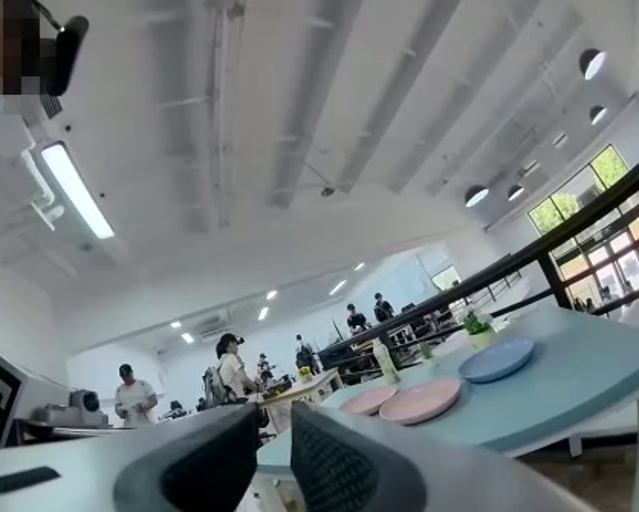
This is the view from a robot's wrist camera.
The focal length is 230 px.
The spot at <190, 236> or the spot at <326, 205>, which one's closer? Format: JSON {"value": "spot at <190, 236>"}
I need to know: is the spot at <95, 251> over 4m from the camera? Format: JSON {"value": false}
Which of the spot at <240, 81> and the spot at <295, 220> is at the front, depth-wise? Format: JSON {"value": "spot at <240, 81>"}
What distance separates the spot at <428, 416> from the camera in meters? Format: JSON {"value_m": 0.47}
The spot at <393, 223> — depth in meters? Format: JSON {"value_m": 4.88}
Between the spot at <428, 416> and the spot at <240, 81>, how far is it in meters? Format: JSON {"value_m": 2.89}
